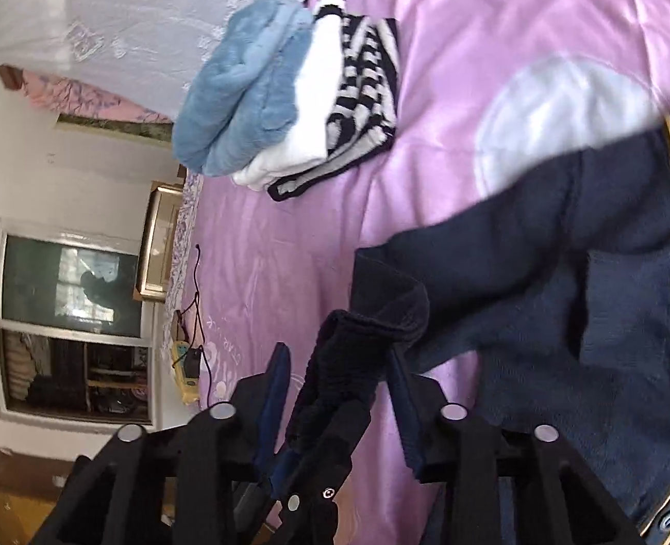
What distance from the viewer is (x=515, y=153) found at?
0.18m

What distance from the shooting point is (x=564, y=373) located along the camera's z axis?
5.19 inches

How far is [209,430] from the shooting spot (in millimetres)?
69

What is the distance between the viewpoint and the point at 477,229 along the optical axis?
7.94 inches

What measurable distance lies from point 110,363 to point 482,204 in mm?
2223

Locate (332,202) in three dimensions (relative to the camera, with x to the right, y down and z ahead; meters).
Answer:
(-0.003, -0.075, 0.338)

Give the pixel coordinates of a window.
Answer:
(73, 318)

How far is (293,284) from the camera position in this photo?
0.37 metres

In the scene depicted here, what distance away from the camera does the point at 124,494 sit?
4.3cm

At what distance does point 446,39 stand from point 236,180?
283 millimetres

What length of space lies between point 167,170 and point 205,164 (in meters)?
1.50

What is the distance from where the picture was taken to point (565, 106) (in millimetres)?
152

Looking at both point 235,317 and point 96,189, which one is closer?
point 235,317

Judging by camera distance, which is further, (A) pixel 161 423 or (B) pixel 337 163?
(A) pixel 161 423

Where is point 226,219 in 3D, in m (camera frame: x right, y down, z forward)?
(-0.216, -0.106, 0.600)

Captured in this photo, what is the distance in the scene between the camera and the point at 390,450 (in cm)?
23.4

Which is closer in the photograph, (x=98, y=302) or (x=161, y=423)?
(x=98, y=302)

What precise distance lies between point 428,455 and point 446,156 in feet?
0.74
